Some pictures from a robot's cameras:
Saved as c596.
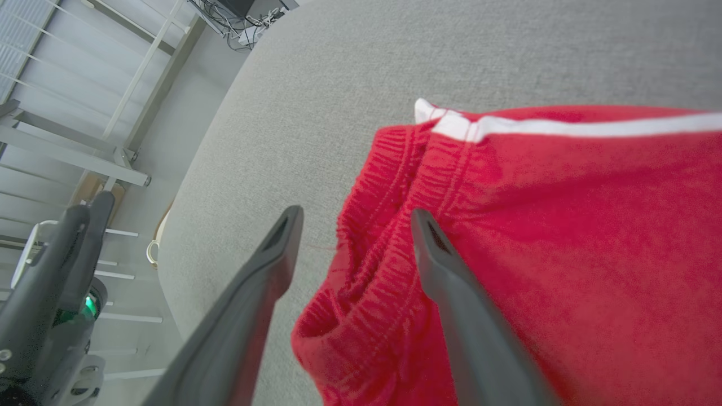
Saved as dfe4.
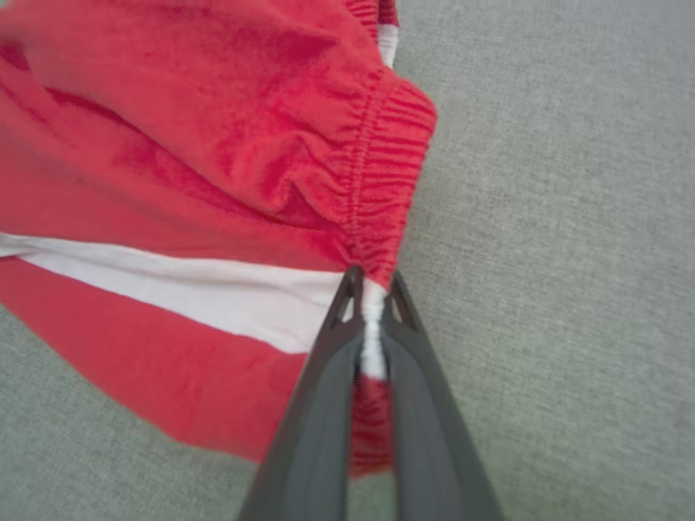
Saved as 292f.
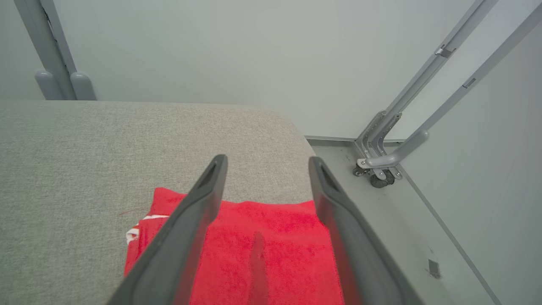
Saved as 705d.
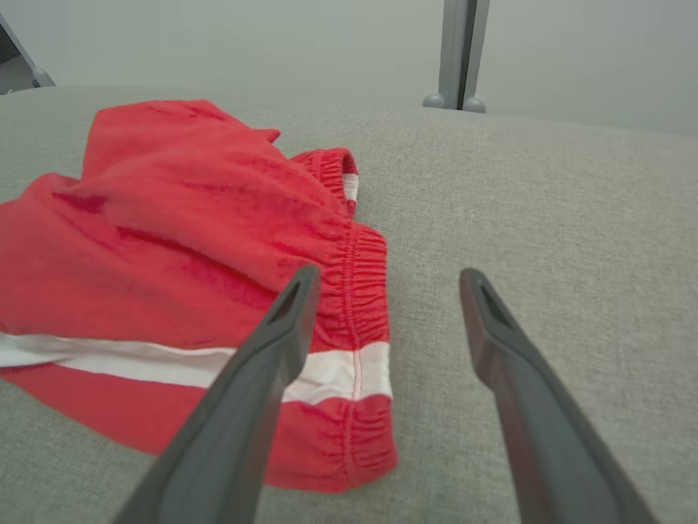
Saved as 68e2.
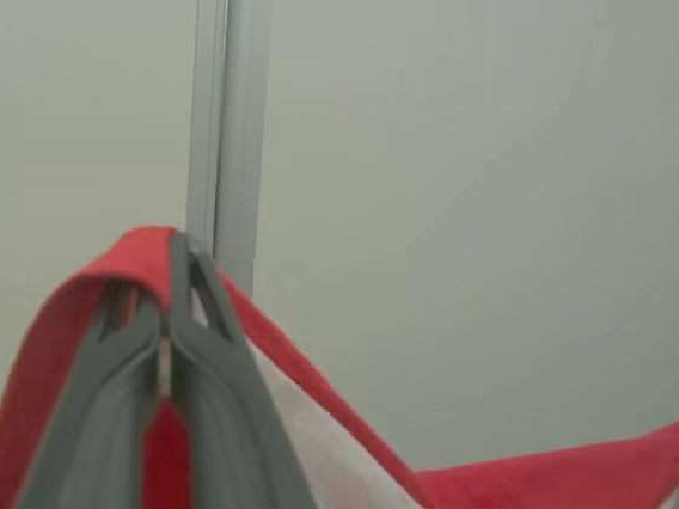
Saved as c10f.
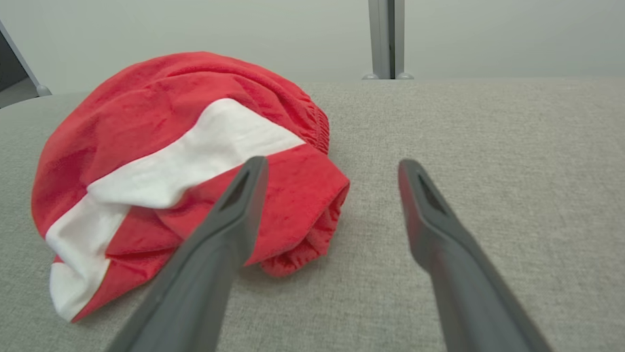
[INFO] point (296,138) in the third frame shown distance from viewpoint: 0.335 m
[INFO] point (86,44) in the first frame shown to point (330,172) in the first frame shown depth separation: 1.847 m
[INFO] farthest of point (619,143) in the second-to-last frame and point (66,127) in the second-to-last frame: point (619,143) in the second-to-last frame
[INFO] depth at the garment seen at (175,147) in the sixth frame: 0.177 m
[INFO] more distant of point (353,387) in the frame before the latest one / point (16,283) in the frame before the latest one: point (353,387) in the frame before the latest one
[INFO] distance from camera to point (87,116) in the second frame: 0.120 m
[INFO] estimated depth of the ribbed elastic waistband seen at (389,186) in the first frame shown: 0.132 m
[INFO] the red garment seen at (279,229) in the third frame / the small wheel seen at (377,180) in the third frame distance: 0.828 m
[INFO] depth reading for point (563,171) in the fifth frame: 0.737 m
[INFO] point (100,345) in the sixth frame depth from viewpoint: 0.175 m
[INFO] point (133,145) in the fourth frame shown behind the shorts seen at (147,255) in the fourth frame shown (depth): 0.030 m
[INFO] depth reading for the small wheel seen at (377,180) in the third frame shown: 0.873 m
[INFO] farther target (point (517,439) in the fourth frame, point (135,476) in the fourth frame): point (135,476) in the fourth frame
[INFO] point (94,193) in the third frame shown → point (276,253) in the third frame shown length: 0.171 m
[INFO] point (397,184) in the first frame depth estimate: 0.131 m
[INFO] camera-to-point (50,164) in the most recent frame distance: 0.181 m
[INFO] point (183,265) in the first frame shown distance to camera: 0.334 m
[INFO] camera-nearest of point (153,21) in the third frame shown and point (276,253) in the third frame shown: point (276,253) in the third frame shown
